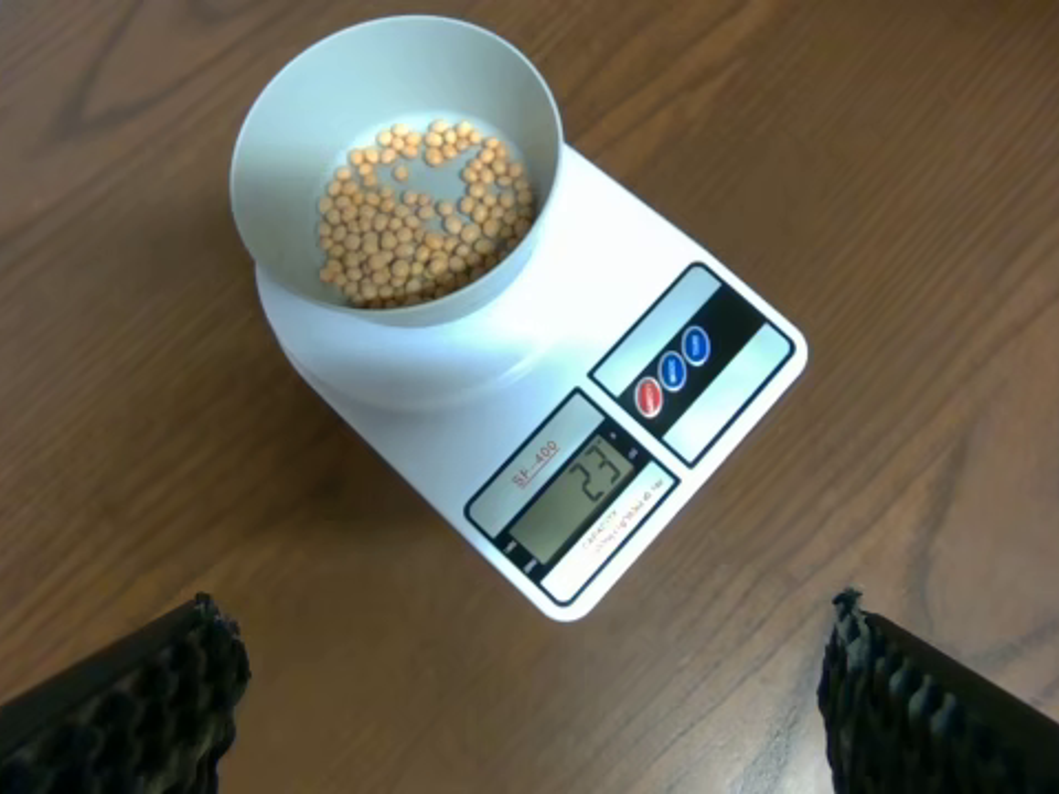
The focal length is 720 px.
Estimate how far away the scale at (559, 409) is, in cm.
30.0
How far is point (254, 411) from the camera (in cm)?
32.0
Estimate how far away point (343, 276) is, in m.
0.284
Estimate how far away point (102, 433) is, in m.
0.324
